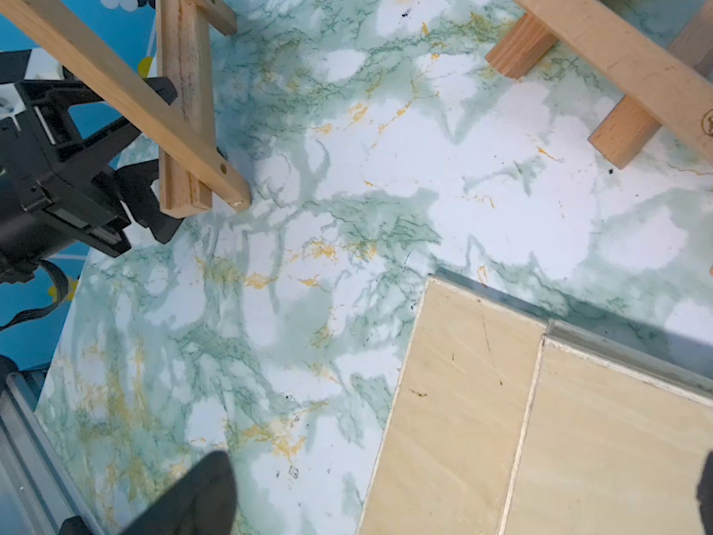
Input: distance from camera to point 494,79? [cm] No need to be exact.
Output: 27 centimeters.
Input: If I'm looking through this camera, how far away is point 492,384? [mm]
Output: The camera is 252 millimeters from point 492,384.
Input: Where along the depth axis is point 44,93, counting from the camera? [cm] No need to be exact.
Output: Maybe 34 centimeters.
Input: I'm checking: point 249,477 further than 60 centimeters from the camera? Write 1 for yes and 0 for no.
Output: 0
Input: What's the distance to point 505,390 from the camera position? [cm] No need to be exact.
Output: Point 505,390 sits about 25 centimeters away.
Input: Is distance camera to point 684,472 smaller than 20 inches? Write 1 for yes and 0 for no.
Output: 1
